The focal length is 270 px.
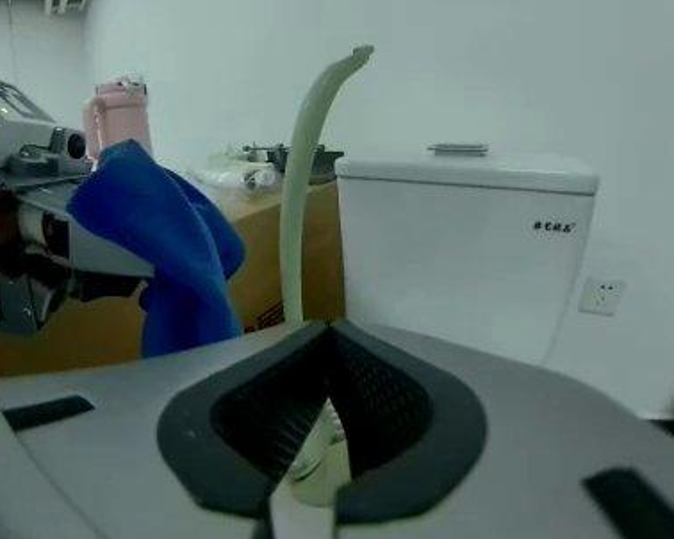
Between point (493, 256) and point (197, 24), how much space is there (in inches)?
50.11

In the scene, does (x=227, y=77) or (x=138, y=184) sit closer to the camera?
(x=138, y=184)

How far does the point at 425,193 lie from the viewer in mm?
345

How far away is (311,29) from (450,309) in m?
0.72

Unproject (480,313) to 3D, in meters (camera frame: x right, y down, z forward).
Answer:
(0.212, 0.072, 0.390)

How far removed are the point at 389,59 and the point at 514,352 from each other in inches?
23.80

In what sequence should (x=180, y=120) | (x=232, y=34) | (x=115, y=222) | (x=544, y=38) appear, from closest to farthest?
1. (x=115, y=222)
2. (x=544, y=38)
3. (x=232, y=34)
4. (x=180, y=120)

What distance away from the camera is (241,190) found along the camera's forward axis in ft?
1.84

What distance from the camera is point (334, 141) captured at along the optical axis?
0.63 metres

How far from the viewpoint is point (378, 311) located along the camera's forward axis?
1.634ft

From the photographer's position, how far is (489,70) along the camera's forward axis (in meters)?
0.37

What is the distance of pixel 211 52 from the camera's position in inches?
28.56

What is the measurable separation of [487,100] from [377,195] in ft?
0.99

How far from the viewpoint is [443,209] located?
34.3cm

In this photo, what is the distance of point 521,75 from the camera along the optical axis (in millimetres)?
349

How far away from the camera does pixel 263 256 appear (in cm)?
46.7

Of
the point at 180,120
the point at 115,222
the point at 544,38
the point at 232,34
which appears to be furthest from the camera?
the point at 180,120

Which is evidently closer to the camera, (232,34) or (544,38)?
(544,38)

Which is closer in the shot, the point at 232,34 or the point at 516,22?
the point at 516,22

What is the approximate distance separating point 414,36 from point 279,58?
0.41m

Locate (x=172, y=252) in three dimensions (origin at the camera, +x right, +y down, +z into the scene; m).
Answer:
(-0.066, -0.004, 0.099)

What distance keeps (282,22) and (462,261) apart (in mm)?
764

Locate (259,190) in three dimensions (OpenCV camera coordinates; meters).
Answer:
(-0.170, -0.167, 0.551)
